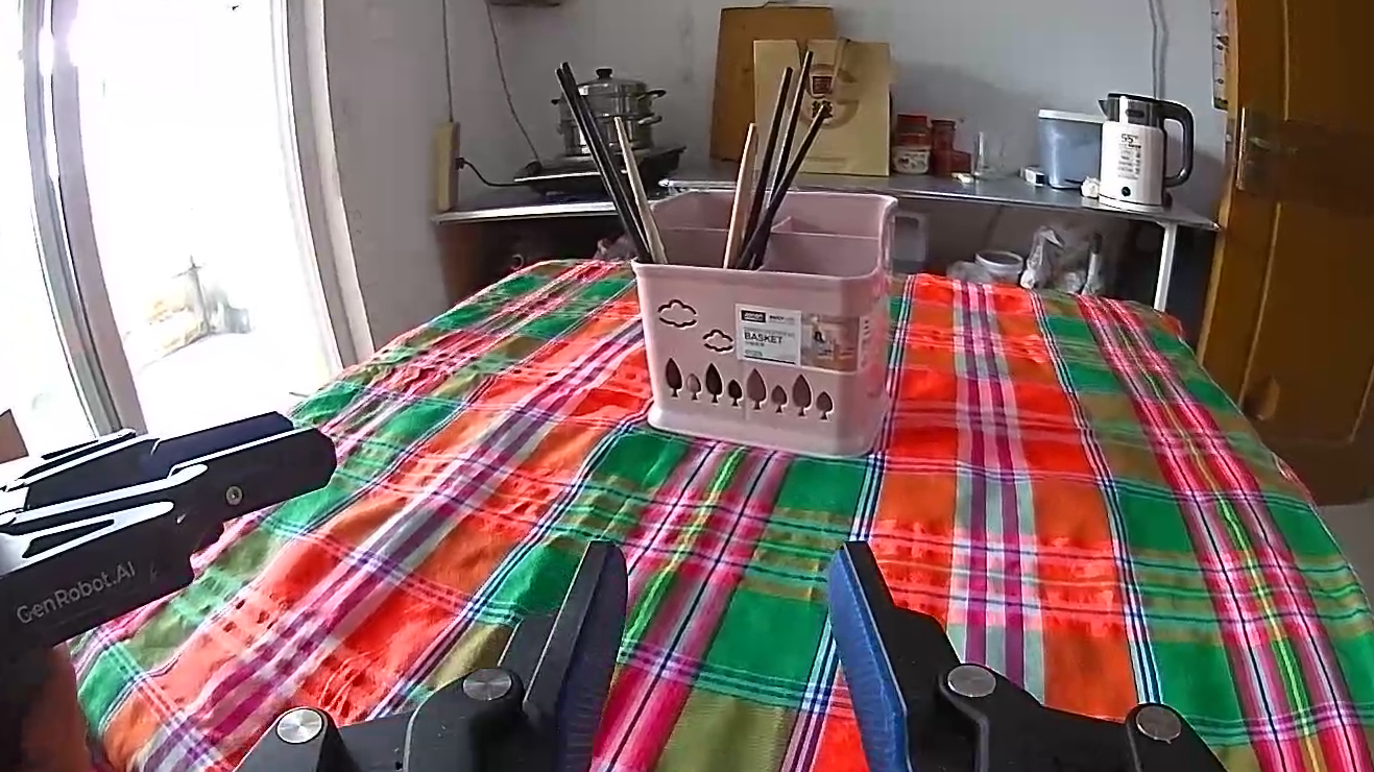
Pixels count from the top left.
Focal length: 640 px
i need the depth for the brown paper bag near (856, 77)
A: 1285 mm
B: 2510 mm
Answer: A
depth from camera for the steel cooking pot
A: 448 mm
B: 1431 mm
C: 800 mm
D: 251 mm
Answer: B
